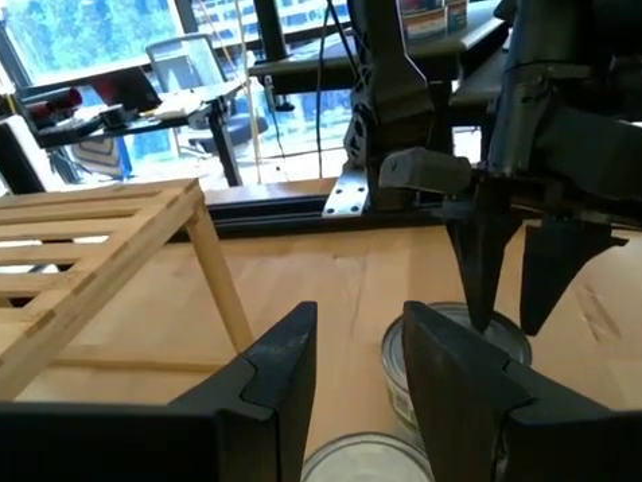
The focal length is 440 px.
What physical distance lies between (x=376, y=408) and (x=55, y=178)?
1.969 m

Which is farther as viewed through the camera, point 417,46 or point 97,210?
point 417,46

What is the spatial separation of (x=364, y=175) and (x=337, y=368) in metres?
0.331

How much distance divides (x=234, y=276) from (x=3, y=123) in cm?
162.0

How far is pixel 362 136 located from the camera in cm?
46.7

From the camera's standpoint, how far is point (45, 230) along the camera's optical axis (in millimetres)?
264

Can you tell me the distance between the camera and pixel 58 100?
233.8cm

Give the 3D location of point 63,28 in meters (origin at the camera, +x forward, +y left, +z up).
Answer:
(3.272, 1.940, 1.598)

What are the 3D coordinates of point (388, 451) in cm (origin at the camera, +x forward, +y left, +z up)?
(24.4, -3.8, -11.9)

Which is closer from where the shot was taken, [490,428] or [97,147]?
[490,428]

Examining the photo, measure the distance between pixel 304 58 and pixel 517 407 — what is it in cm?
90.5

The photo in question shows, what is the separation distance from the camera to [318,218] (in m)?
0.536

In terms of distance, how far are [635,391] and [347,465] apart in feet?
0.633

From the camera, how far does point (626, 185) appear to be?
0.196 meters

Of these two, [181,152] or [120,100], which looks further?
[181,152]

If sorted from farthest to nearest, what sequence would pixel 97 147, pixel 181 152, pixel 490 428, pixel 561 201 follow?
1. pixel 97 147
2. pixel 181 152
3. pixel 561 201
4. pixel 490 428

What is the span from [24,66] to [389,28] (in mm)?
3964

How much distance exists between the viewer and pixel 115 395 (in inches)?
14.43

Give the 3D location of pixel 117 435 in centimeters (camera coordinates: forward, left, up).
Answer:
(3.4, 1.6, -1.6)

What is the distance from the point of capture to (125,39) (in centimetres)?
327.3

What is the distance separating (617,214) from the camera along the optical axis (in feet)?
0.827

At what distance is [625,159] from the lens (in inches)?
7.58

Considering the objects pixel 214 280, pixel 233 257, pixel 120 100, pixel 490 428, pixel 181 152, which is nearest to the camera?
pixel 490 428
